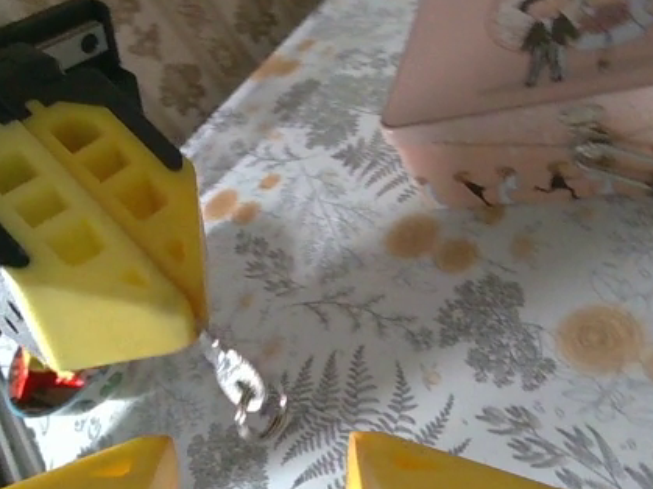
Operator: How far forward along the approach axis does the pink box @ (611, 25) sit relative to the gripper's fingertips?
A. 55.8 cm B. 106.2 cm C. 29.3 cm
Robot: C
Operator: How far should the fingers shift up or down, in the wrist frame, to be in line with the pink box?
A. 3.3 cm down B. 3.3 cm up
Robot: B
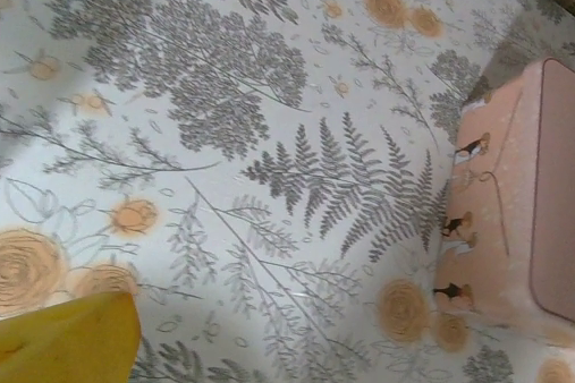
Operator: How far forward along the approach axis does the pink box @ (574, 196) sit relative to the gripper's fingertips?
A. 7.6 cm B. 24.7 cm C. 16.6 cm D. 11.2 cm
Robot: C
